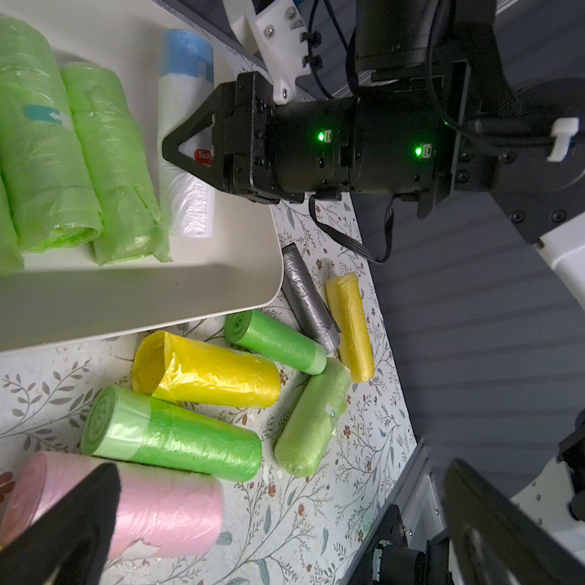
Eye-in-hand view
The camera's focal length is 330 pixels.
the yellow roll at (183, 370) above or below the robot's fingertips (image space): above
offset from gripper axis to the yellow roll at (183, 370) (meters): left by 0.07 and down by 0.07
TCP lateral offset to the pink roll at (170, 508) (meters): left by 0.07
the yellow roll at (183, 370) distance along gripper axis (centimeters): 14
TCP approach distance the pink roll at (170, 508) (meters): 0.07
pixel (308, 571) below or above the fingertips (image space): below
